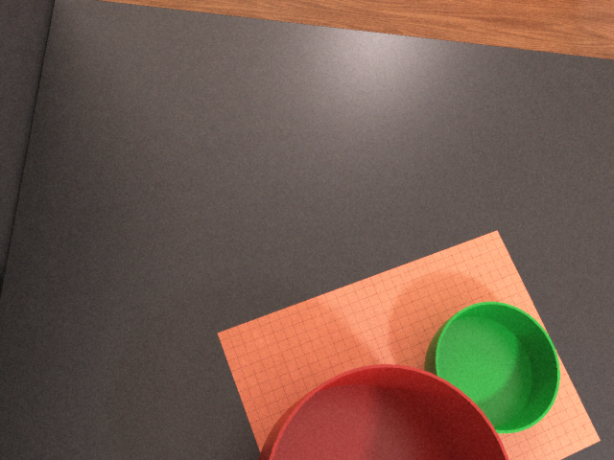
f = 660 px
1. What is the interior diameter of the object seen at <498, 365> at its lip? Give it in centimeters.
Around 13 cm
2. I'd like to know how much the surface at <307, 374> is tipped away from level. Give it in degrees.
Around 0°
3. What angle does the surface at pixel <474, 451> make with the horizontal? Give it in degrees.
Around 89°
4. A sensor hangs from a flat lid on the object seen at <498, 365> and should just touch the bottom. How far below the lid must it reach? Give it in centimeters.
Around 5 cm
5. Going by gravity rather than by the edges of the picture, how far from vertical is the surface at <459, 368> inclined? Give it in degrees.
Around 90°
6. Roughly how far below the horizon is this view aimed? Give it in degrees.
Around 70°
